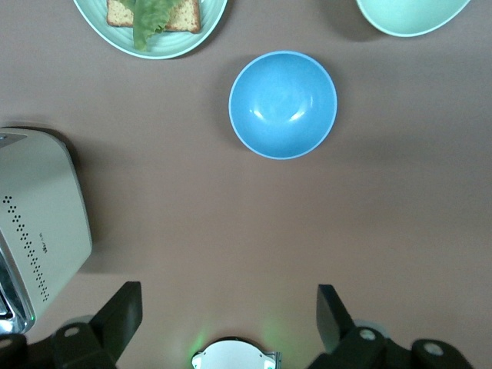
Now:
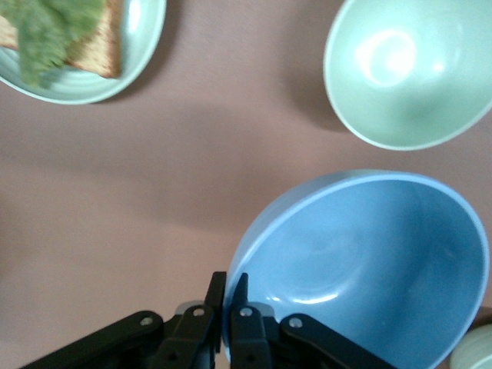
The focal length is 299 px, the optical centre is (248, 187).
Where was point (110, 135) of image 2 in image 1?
[195, 81]
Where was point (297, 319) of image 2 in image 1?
on the gripper
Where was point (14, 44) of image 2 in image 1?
[129, 21]
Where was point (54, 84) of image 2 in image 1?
[154, 48]
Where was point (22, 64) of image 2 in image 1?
[136, 34]
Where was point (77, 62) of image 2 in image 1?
[173, 25]
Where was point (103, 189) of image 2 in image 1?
[193, 126]
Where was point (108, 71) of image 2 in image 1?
[195, 26]
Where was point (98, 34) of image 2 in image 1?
[186, 0]
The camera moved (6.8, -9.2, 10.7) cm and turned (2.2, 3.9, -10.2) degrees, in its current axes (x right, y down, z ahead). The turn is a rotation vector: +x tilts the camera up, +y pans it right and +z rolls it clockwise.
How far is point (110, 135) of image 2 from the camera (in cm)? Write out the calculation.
Match in image 1: (195, 81)
Lens distortion: small
Corrected for the turn = (195, 81) rotated by (-2.2, -3.9, 10.2) degrees = (193, 83)
Parallax in x = 193 - 110 = 83 px
Pixels from centre = 193 - 248 = -55 px
Depth = (focal length · move right - pixels from centre · move ahead) / parallax = (299 · 6.8 - (-55) · 10.7) / 83 = (2033.2 - (-588.5)) / 83 = 2621.7 / 83 = 31.6 cm
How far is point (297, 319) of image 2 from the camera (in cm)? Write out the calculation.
Match in image 1: it moves with the camera, so can't triangulate
Estimated depth ≈ 11.1 cm
